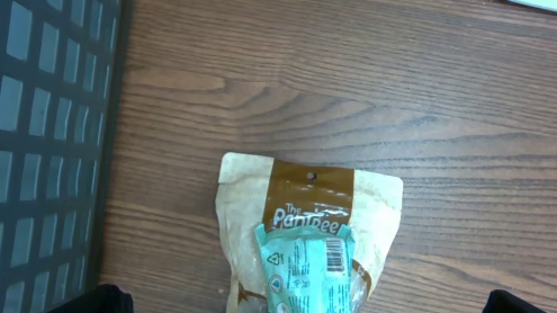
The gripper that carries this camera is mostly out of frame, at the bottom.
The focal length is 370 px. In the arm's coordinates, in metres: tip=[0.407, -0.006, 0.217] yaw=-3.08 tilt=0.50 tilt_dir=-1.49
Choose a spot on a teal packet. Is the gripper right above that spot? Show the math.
Teal packet: at (305, 253)
Going straight down, the gripper lands at: (302, 232)
Error right in the image ~ 0.002 m
Error up in the image ~ -0.015 m
Image right, in the arm's axes = (cos(yaw), sin(yaw)) = (cos(-3.08), sin(-3.08)) = (-0.998, -0.062)
Image up, in the arm's axes = (-sin(yaw), cos(yaw)) = (0.062, -0.998)
Move = error right * image right + error up * image up = 0.002 * (-0.998, -0.062) + (-0.015) * (0.062, -0.998) = (-0.003, 0.015) m
Goal = tip + move = (0.407, -0.006) + (-0.003, 0.015) = (0.404, 0.009) m
Length of the move = sqrt((-0.003)**2 + 0.015**2) = 0.015 m
Lined up (within 0.02 m)? 0.015 < 0.02, so yes
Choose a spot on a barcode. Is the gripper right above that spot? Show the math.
Barcode: at (335, 243)
Going straight down, the gripper lands at: (302, 232)
Error right in the image ~ 0.025 m
Error up in the image ~ -0.009 m
Image right, in the arm's axes = (cos(yaw), sin(yaw)) = (cos(-3.08), sin(-3.08)) = (-0.998, -0.062)
Image up, in the arm's axes = (-sin(yaw), cos(yaw)) = (0.062, -0.998)
Move = error right * image right + error up * image up = 0.025 * (-0.998, -0.062) + (-0.009) * (0.062, -0.998) = (-0.026, 0.007) m
Goal = tip + move = (0.407, -0.006) + (-0.026, 0.007) = (0.381, 0.001) m
Length of the move = sqrt((-0.026)**2 + 0.007**2) = 0.027 m
Lined up (within 0.02 m)? 0.027 >= 0.02, so no
